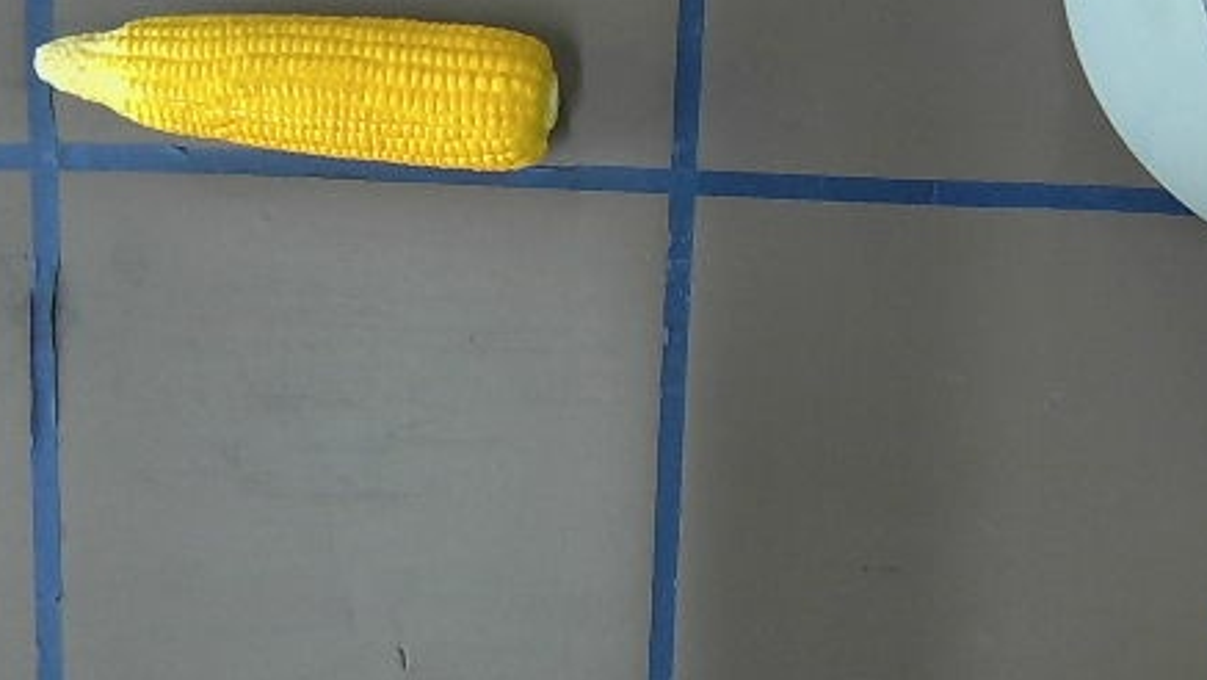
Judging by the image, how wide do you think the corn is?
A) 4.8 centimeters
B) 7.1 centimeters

A

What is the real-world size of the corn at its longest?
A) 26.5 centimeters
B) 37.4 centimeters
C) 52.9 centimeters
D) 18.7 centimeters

D

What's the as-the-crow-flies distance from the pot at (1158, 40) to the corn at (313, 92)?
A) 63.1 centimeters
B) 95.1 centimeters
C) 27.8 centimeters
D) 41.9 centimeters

C

